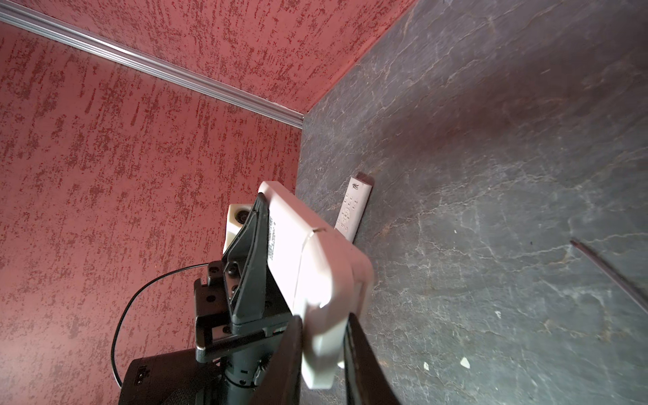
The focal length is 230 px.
Could you check which is nearer to the camera, the remote near x=351, y=208 or point x=465, y=294? Use a full sentence.
Answer:
Weighing the remote near x=351, y=208 against point x=465, y=294 for camera distance, the nearer is point x=465, y=294.
Point x=301, y=56: less than 30 cm from camera?
Answer:
no
quick check: point x=547, y=258 or point x=301, y=252 closer to cam? Use a full sentence.
Answer:
Of the two, point x=547, y=258 and point x=301, y=252, the one nearest the camera is point x=301, y=252.
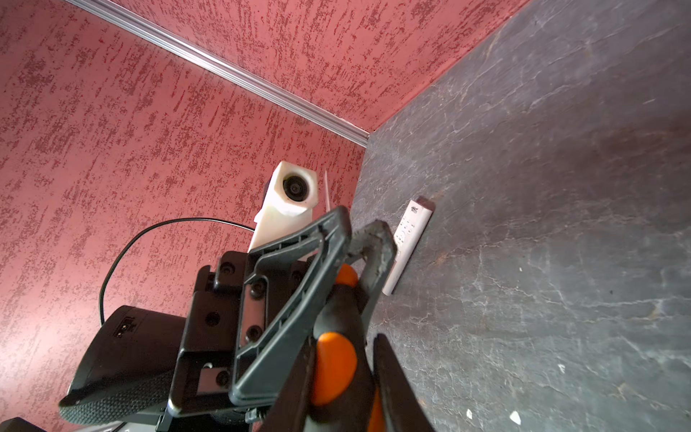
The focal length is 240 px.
Could you check which is nearer to the camera, the screwdriver near x=333, y=359 or point x=476, y=261? Use a full sentence.
Answer:
Weighing the screwdriver near x=333, y=359 against point x=476, y=261 for camera distance, the nearer is the screwdriver near x=333, y=359.
Point x=110, y=215: less than 130 cm from camera?
Answer:
yes
quick check: point x=54, y=242 or point x=502, y=149 closer to cam? Use a full sentence.
Answer:
Of the two, point x=54, y=242 and point x=502, y=149, the one nearest the camera is point x=502, y=149.
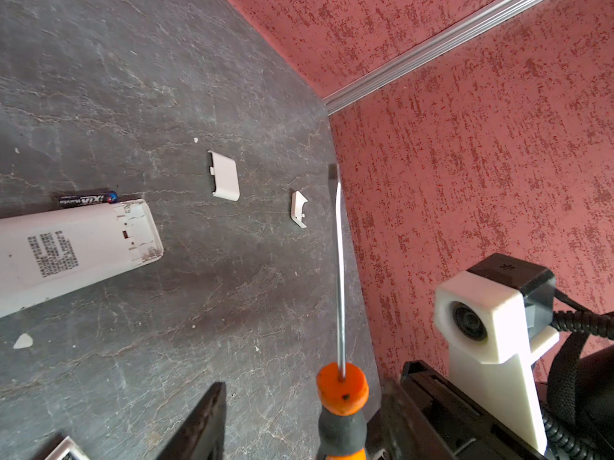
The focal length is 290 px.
Could you check which is nearer to the camera, the loose battery near x=87, y=198 or point x=421, y=385? Use a full sentence.
Answer:
Weighing the loose battery near x=87, y=198 against point x=421, y=385 for camera distance, the nearer is point x=421, y=385.
The cover near x=224, y=175: less than 17 cm from camera?
Answer:
no
quick check: point x=602, y=310 or point x=148, y=386 closer to cam? Use a full sentence.
Answer:
Of the two, point x=602, y=310 and point x=148, y=386, the one nearest the camera is point x=148, y=386.
